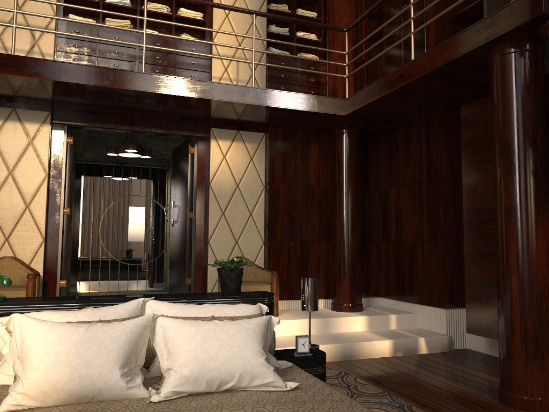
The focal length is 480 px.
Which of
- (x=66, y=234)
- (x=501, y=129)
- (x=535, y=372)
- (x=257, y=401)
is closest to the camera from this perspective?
(x=257, y=401)

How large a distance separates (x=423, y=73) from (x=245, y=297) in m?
2.15

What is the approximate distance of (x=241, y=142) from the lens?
5003 millimetres

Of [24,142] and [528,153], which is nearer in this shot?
[528,153]

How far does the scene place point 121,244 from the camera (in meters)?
6.32

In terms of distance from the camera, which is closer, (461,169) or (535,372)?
(535,372)

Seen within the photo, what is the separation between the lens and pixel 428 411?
272 centimetres

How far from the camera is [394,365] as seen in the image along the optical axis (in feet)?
12.4

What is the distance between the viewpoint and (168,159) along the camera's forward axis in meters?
6.47

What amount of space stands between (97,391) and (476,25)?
2.97m

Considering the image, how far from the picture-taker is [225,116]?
4.69 meters

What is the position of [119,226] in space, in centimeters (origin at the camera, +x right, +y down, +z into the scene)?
(-206, 27, 633)

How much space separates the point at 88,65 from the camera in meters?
3.80

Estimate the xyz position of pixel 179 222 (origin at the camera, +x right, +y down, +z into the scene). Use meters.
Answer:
(-1.03, 0.18, 5.18)

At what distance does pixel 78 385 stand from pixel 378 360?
2882mm

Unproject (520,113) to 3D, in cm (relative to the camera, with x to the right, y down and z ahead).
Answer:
(149, -56, 287)

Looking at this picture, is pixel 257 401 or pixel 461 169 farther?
pixel 461 169

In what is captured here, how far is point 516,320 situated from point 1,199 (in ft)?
13.5

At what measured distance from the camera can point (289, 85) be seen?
532 cm

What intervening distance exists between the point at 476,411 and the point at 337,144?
9.64ft

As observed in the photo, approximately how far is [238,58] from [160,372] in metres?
3.81

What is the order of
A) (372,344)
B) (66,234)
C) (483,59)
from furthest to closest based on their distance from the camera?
1. (66,234)
2. (372,344)
3. (483,59)

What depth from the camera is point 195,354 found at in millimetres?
1746
